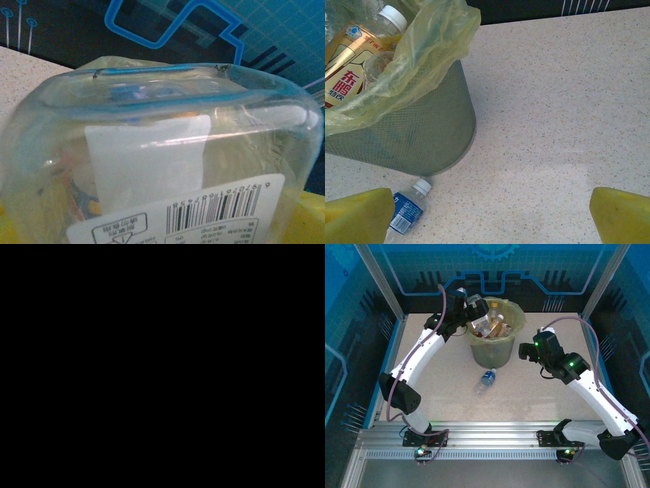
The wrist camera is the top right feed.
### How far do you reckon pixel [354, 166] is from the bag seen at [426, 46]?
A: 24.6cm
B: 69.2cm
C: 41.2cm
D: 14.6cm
C

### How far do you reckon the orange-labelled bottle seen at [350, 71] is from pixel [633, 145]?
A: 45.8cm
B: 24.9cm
A

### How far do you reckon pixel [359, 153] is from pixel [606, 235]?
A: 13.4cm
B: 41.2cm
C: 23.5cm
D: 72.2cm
C

